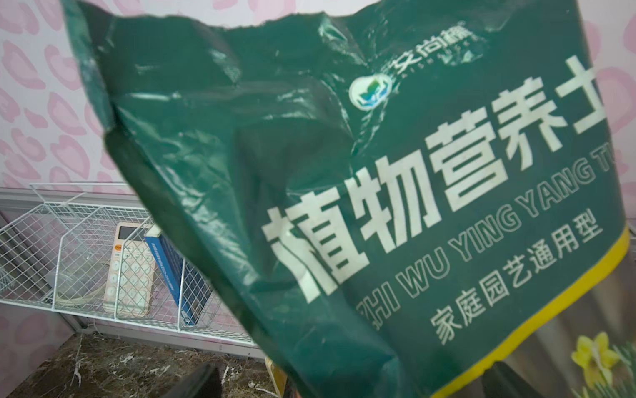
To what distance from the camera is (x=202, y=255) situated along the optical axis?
0.277ft

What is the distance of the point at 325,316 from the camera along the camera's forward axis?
0.083m

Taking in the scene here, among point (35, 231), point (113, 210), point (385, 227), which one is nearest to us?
point (385, 227)

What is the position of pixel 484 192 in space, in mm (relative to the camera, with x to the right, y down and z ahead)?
(70, -3, 111)

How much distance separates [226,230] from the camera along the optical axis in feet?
0.276

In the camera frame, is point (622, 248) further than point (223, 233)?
Yes

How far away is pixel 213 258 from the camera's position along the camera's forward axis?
0.274ft

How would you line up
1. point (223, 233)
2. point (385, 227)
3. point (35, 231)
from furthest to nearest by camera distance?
1. point (35, 231)
2. point (385, 227)
3. point (223, 233)

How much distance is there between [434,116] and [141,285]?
1.742ft

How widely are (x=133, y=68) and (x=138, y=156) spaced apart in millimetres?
25

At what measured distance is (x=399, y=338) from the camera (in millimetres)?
98

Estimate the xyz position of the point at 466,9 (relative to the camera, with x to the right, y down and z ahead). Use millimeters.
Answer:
(65, -76, 121)

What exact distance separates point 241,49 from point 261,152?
0.139 ft

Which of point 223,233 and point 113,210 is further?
point 113,210

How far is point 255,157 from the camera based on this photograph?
9.4 cm

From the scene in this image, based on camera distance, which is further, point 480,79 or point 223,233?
point 480,79

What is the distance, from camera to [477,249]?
0.353 ft

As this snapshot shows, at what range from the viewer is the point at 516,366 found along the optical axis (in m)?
0.099

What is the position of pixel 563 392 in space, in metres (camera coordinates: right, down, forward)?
(0.099, 0.072, 0.097)

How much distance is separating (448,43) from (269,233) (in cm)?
10.3

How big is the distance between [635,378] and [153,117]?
20.9 cm

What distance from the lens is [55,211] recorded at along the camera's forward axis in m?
0.568

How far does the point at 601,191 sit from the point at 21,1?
0.664m
